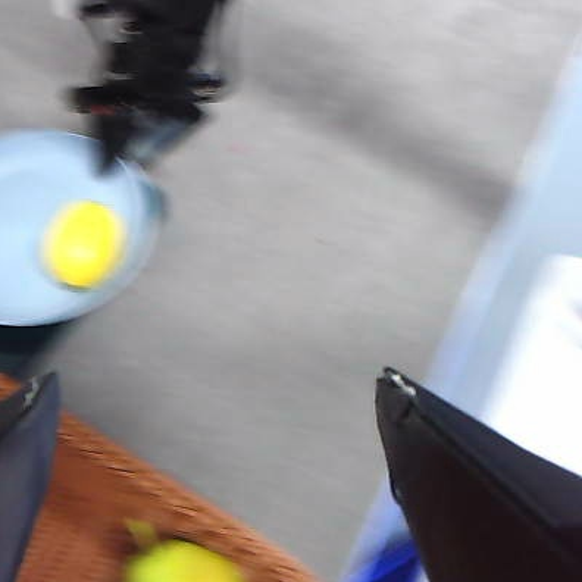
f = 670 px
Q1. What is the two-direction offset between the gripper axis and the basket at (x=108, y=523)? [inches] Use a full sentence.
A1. The sideways and vertical offset from the gripper's axis to the basket at (x=108, y=523) is 3.0 in to the left and 10.3 in down.

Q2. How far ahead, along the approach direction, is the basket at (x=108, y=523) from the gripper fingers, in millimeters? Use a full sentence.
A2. For the fingertips to be even with the basket at (x=108, y=523), the arm must advance 252 mm.

